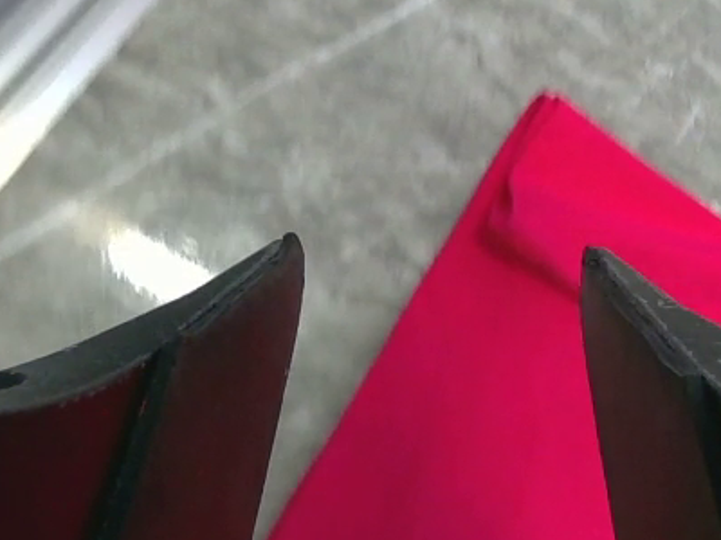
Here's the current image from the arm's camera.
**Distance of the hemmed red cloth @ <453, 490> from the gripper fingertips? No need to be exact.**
0.16 metres.

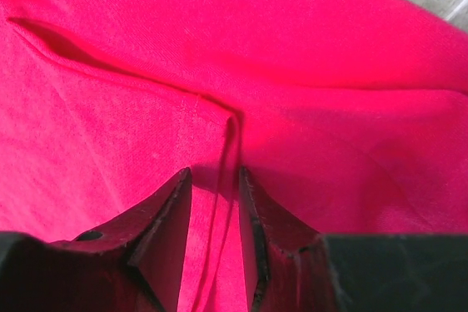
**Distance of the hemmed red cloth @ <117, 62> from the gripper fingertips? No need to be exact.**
0.07 metres.

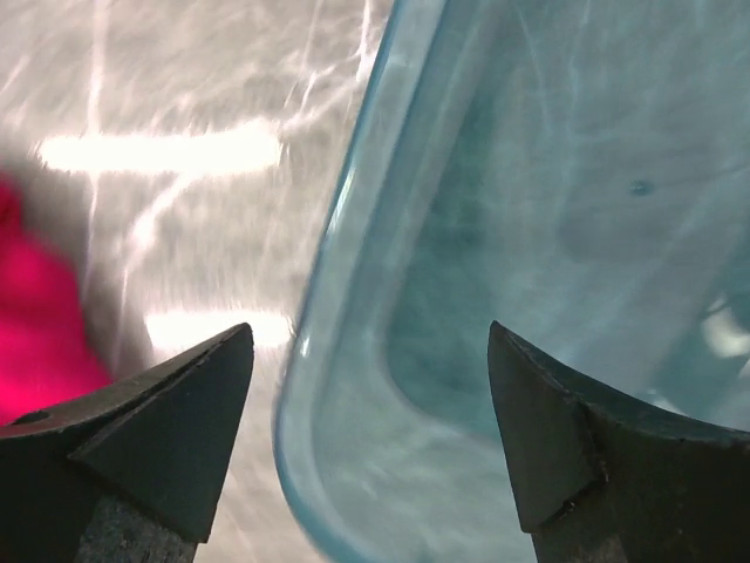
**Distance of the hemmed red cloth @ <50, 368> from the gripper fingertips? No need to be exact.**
0.16 metres.

